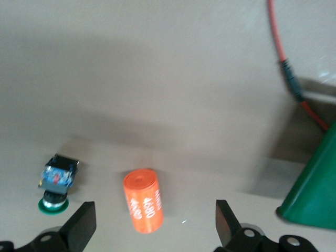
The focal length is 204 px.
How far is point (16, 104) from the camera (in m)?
0.246
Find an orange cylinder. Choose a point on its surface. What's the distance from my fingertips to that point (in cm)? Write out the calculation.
Where the fingertips would meet: pixel (156, 205), depth ≈ 16.4 cm
Orange cylinder: pixel (143, 200), depth ≈ 26.7 cm
Forward = object depth − fingertip depth = 26.7 − 16.4 = 10.3 cm
Right of the fingertips ≈ -2.4 cm
Down from the fingertips ≈ 3.2 cm
Distance = √(forward² + right² + down²) = √(10.3² + (-2.4)² + 3.2²) = 11.0 cm
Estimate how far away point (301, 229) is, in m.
0.365
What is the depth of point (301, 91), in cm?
25.0
